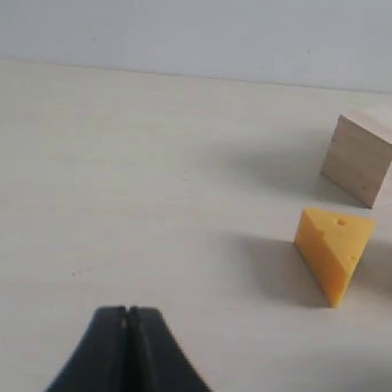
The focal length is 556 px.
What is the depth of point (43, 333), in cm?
32.8
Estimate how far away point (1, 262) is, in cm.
37.4
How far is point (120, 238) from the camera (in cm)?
40.7
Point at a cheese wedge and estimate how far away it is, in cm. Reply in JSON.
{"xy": [332, 251], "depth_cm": 35.8}
